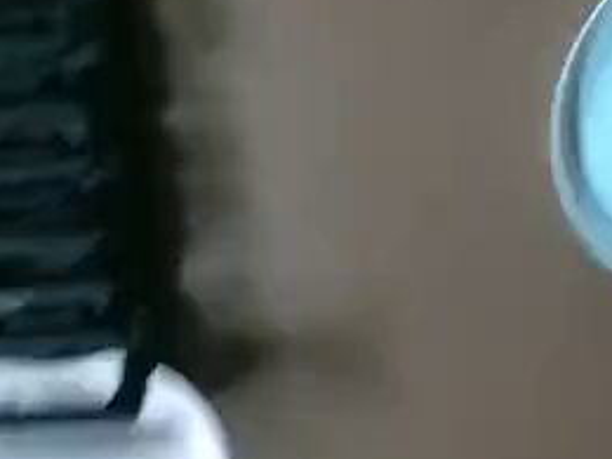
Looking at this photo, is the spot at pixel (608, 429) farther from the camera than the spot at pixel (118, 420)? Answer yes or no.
yes
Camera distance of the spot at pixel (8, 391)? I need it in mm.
445 mm
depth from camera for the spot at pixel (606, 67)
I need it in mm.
441 mm
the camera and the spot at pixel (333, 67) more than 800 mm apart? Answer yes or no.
no
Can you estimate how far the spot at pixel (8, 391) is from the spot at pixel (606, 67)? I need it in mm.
331 mm
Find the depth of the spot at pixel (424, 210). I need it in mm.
465 mm
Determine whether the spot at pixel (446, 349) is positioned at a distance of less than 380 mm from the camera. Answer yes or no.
no
